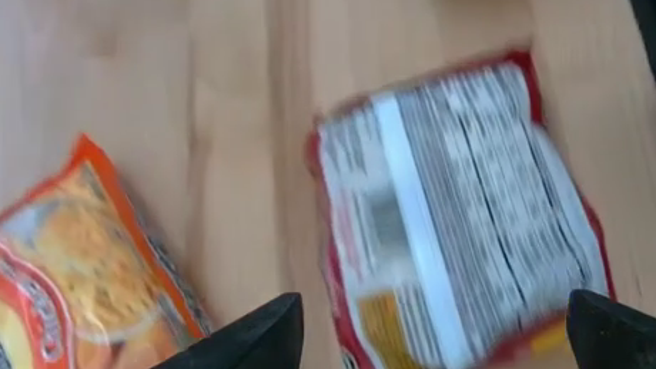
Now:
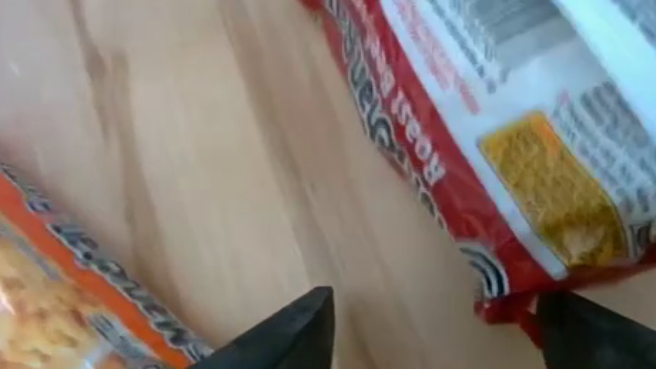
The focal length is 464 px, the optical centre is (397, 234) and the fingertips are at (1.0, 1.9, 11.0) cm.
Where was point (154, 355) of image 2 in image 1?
[183, 322]
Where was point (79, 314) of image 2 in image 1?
[151, 290]
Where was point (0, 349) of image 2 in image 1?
[111, 300]
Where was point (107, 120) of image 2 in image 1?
[192, 181]
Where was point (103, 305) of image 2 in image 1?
[163, 288]
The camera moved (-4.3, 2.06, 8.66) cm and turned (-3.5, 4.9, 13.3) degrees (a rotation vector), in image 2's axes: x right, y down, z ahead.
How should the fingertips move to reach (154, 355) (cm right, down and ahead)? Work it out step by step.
Same point in image 1: (183, 322)
Lens distortion: small
Without the rotation = (183, 322) rotated by (3.5, -4.9, -13.3) degrees = (160, 349)
Disparity in x = 160 - 154 = 6 px, too small to triangulate
Estimated depth ~ 10.3 cm
Right of the camera = (x - centre x) * depth / focal length = (154 - 397) * 10.3 / 464 = -5.4 cm
Down from the camera = (y - centre y) * depth / focal length = (355 - 234) * 10.3 / 464 = 2.7 cm
Offset = (right, down, depth) - fingertips = (-5.4, 2.7, 10.3) - (1.0, 1.9, 11.0) = (-6.4, 0.8, -0.7) cm
Would closing now pinch that exact spot? no
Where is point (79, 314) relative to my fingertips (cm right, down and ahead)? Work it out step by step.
Same point in image 1: (151, 290)
Lens distortion: small
Without the rotation = (151, 290) rotated by (3.5, -4.9, -13.3) degrees = (118, 326)
Disparity in x = 118 - 79 = 39 px
Pixels from centre = 118 - 397 = -279 px
Depth = (focal length * move right - pixels from centre * move ahead) / disparity = (464 * (-4.3) - (-279) * 8.66) / 39 = (-1995.2 - (-2416.14)) / 39 = 420.94 / 39 = 10.8 cm
Right of the camera = (x - centre x) * depth / focal length = (79 - 397) * 10.8 / 464 = -7.4 cm
Down from the camera = (y - centre y) * depth / focal length = (314 - 234) * 10.8 / 464 = 1.9 cm
Offset = (right, down, depth) - fingertips = (-7.4, 1.9, 10.8) - (1.0, 1.9, 11.0) = (-8.4, 0.0, -0.2) cm
Would closing now pinch that exact spot? no
